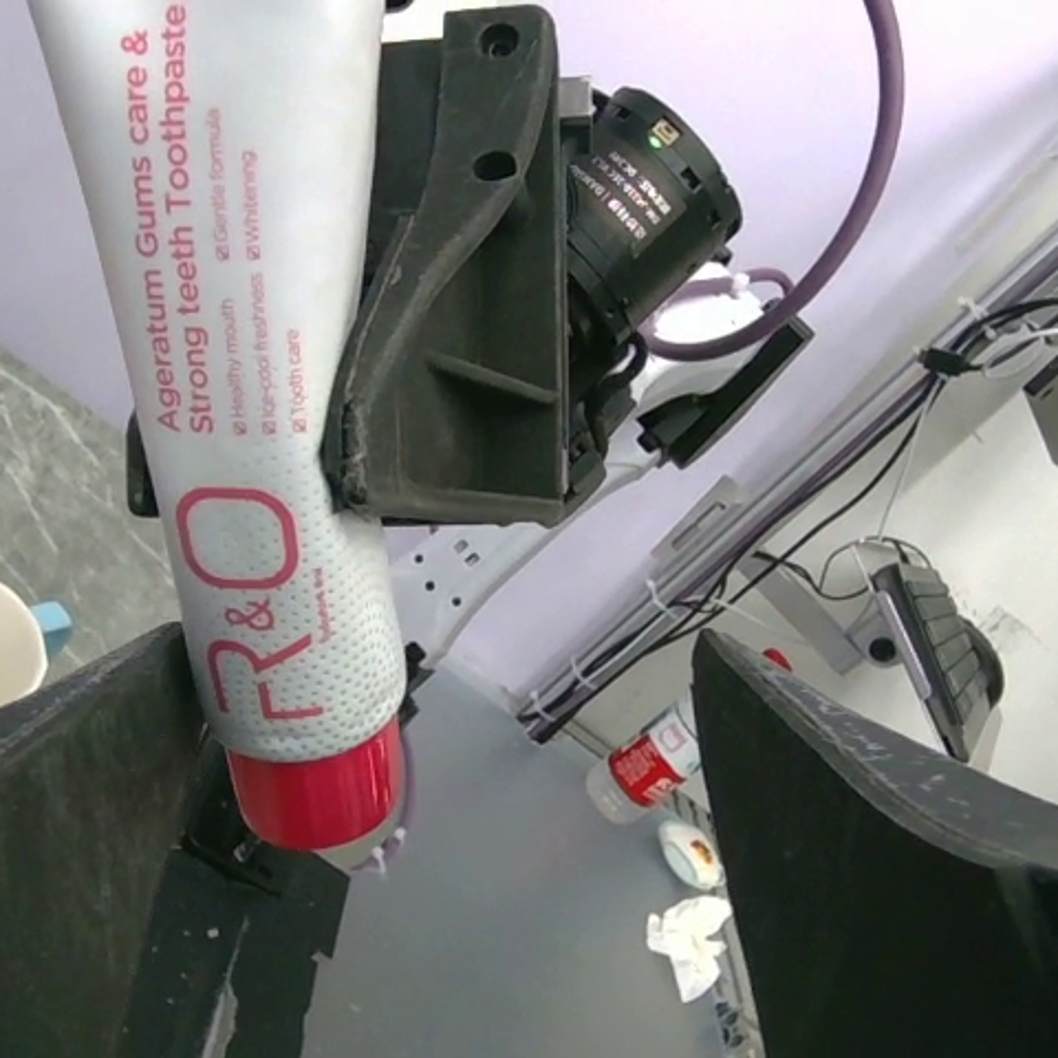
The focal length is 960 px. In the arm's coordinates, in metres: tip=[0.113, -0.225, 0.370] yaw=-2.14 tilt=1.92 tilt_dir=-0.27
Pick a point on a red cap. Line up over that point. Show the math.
Red cap: pixel (314, 803)
Where the gripper would land: below the image
Offset right in the image ≈ -0.006 m
Offset up in the image ≈ -0.019 m (as if seen from straight overhead; perspective puts the point's pixel above the landing spot)
Image right, in the arm's axes = (cos(yaw), sin(yaw)) = (cos(-2.14), sin(-2.14)) = (-0.539, -0.842)
Image up, in the arm's axes = (-sin(yaw), cos(yaw)) = (0.842, -0.539)
Move = offset right · image right + offset up · image up = -0.006 · (-0.539, -0.842) + (-0.019) · (0.842, -0.539) = (-0.013, 0.015) m
New position = tip + move = (0.113, -0.225) + (-0.013, 0.015) = (0.100, -0.210) m
Distance to move = √((-0.013)² + 0.015²) = 0.01985 m
Lined up to begin with (within 0.02 m)? 0.01985 < 0.02, so yes
